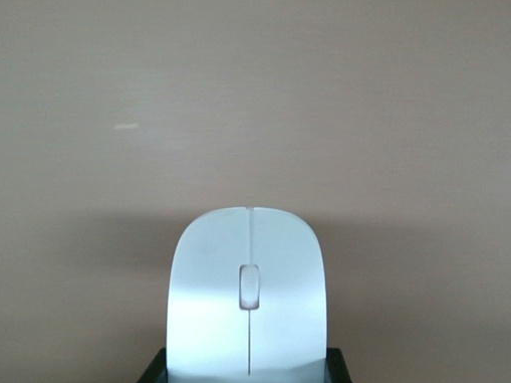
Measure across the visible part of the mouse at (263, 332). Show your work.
Actual size ≈ 5.7 cm
Opposite edges: (167, 332), (325, 332)
Size in the image = 325 - 167 = 158 px
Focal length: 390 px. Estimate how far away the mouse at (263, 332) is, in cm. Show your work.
Distance from the camera = focal length · actual size / size in the image = 390 · 5.7 / 158 = 14.1 cm
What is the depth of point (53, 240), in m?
0.210
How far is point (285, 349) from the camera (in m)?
0.140
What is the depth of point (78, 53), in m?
0.201
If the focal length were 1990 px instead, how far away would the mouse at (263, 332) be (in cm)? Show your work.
Distance from the camera = focal length · actual size / size in the image = 1990 · 5.7 / 158 = 71.8 cm
